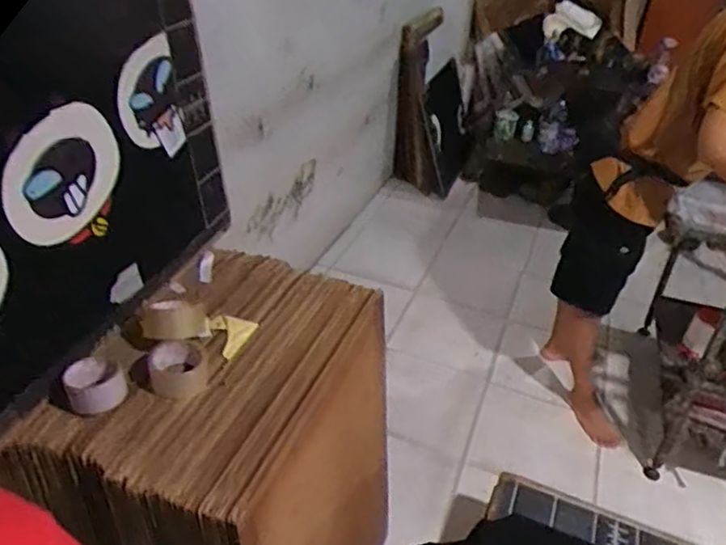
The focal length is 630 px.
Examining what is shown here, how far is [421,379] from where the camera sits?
2.393 metres

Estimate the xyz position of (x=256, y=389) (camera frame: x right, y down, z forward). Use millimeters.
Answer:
(-177, 195, 1046)

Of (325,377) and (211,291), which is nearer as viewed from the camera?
(325,377)

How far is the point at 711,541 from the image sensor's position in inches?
73.42

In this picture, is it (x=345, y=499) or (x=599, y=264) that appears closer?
(x=345, y=499)

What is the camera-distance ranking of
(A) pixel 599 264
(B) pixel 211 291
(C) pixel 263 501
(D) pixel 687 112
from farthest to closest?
(A) pixel 599 264, (D) pixel 687 112, (B) pixel 211 291, (C) pixel 263 501

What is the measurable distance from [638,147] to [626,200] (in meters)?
0.157

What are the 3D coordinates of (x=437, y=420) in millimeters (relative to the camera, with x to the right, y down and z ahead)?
(251, 495, 2104)

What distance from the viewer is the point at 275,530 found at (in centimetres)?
97.7

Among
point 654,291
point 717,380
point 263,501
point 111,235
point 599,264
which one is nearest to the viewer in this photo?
point 263,501

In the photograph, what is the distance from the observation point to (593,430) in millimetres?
2124

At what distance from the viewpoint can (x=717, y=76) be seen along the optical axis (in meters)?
1.446

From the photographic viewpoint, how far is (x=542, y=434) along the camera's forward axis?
197.9 centimetres

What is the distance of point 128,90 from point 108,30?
121mm

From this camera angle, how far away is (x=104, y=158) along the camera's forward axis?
3.373 ft

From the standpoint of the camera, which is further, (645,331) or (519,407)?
(645,331)

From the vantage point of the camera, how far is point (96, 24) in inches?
36.17

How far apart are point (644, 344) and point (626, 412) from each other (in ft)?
1.349

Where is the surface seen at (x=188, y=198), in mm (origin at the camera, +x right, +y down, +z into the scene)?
(-347, -147, 1248)

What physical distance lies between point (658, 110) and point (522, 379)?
106.4 centimetres

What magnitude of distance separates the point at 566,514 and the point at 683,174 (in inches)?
36.45

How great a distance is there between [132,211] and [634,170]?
50.29 inches

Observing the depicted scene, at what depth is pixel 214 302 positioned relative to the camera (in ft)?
4.046
